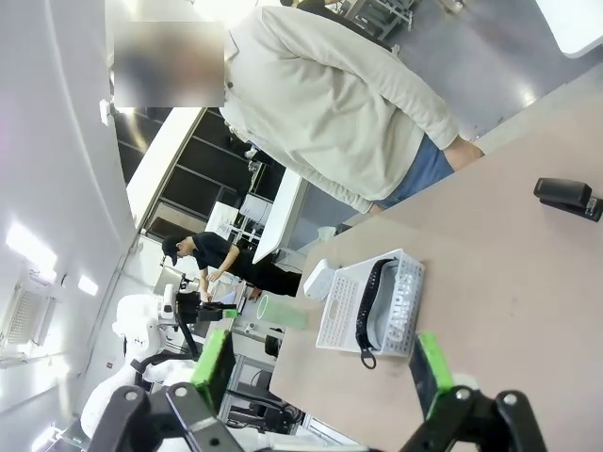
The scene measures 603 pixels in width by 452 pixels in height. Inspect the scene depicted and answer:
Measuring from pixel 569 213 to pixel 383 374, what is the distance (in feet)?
1.610

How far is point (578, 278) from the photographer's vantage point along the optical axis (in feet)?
1.018

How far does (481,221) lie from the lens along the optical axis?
535 millimetres

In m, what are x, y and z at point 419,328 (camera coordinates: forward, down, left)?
(0.613, 0.174, -0.236)

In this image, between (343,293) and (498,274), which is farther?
(343,293)

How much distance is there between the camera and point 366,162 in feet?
2.650

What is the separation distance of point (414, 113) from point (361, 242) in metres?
0.465

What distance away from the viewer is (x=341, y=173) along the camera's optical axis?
0.859 meters

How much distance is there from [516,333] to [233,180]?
483.1 cm

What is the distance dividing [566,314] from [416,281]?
0.330m

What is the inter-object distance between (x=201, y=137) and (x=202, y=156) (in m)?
0.288

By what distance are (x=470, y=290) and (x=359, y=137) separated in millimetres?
432

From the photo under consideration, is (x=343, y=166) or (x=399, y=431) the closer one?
(x=399, y=431)

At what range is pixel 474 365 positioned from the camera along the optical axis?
44.0 centimetres

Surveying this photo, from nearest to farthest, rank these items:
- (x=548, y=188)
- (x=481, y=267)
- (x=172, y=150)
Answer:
(x=548, y=188) < (x=481, y=267) < (x=172, y=150)

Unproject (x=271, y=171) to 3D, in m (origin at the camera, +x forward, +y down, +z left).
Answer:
(4.731, -0.909, 0.338)

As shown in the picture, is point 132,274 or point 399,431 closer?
point 399,431

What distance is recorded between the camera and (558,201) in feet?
1.150

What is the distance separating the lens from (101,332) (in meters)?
4.846

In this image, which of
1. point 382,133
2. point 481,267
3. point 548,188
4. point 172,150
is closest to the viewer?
point 548,188

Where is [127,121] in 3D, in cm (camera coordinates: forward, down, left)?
(448.6, -170.4, 249.3)

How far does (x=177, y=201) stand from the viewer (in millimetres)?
4883

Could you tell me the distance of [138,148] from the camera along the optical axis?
4.558 meters
